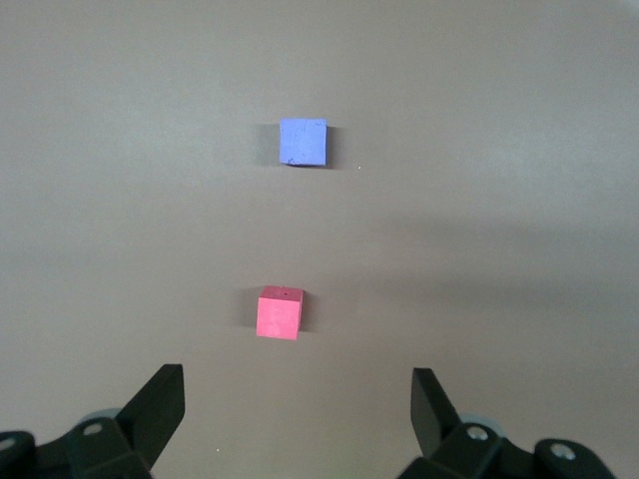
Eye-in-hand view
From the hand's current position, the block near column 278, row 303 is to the left.
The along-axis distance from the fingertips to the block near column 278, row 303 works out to 39 cm.
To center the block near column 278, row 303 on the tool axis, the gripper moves 5 cm left and 6 cm down.
